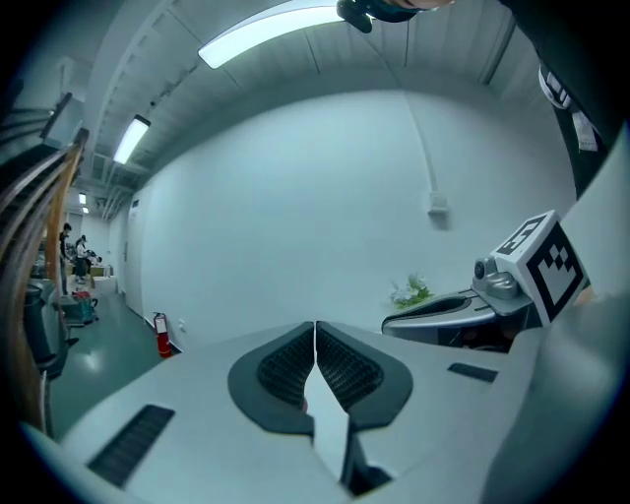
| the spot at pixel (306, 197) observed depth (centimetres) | 76.5 |
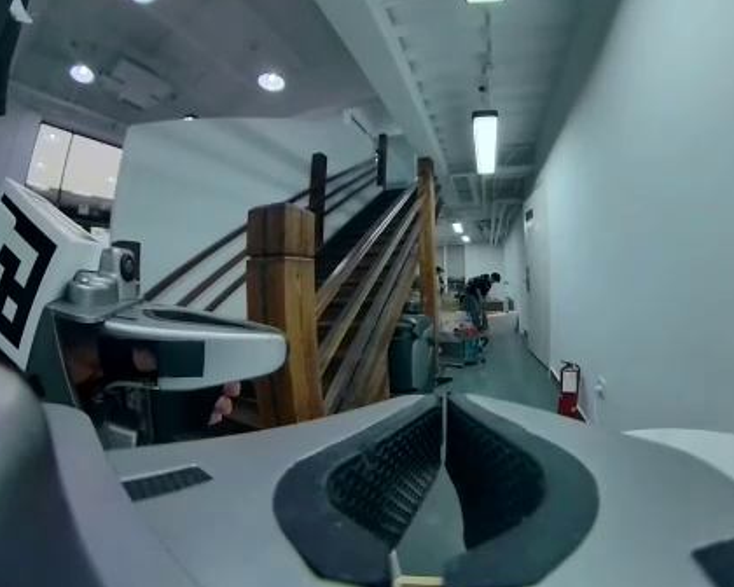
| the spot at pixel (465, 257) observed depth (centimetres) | 509.1 |
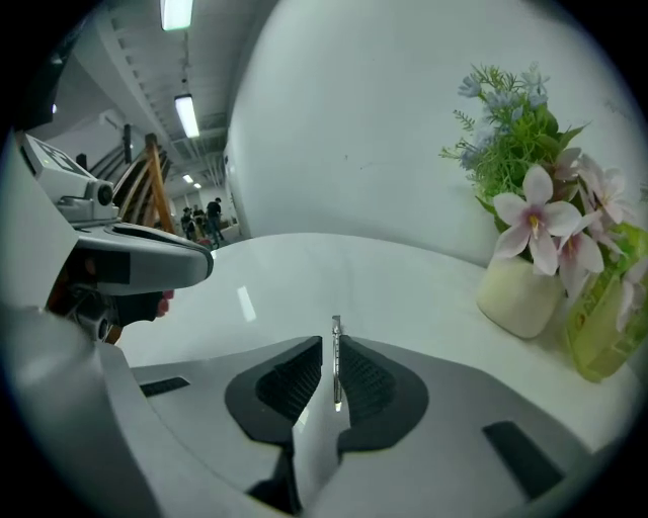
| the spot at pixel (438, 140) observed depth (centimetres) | 19.6 |
